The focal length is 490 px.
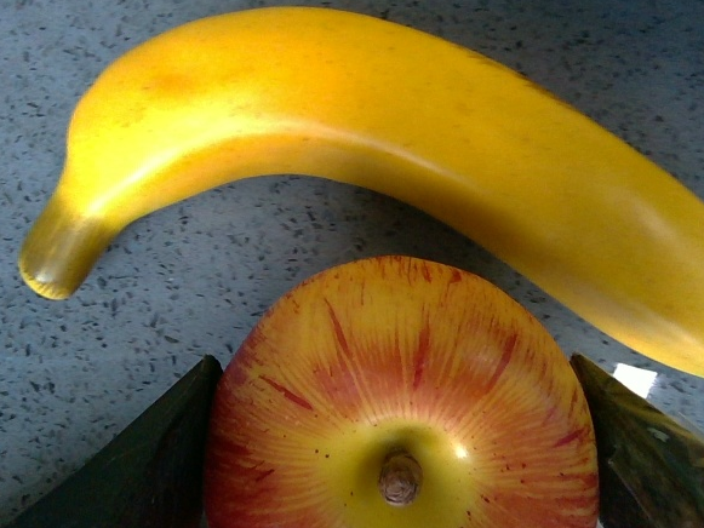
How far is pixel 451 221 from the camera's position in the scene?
12.5 cm

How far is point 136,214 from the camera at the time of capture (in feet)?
0.421

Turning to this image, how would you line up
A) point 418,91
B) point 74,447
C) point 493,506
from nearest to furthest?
1. point 493,506
2. point 418,91
3. point 74,447

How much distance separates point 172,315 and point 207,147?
0.180 feet

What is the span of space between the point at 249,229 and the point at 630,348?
0.111 metres

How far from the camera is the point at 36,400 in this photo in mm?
141

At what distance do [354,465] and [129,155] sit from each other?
0.089m

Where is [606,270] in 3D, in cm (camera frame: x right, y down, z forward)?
(5.8, 0.2, 11.1)

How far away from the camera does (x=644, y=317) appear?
11.2 centimetres

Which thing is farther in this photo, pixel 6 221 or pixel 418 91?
pixel 6 221

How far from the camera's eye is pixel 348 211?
146mm

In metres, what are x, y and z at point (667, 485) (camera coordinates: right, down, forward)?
(0.044, 0.031, 0.067)

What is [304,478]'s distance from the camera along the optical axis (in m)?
0.070

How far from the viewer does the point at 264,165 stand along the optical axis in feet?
0.411

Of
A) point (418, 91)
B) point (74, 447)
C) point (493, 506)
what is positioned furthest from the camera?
point (74, 447)

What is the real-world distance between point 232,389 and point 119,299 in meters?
0.084

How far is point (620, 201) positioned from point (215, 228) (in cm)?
10.9

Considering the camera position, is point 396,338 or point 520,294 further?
point 520,294

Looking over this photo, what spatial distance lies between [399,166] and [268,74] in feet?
0.122

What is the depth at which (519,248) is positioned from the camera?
4.65 inches

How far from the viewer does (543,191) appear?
0.110 m

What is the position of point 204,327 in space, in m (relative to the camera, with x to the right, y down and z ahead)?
(-0.044, 0.019, 0.142)

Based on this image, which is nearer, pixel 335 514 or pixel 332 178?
pixel 335 514
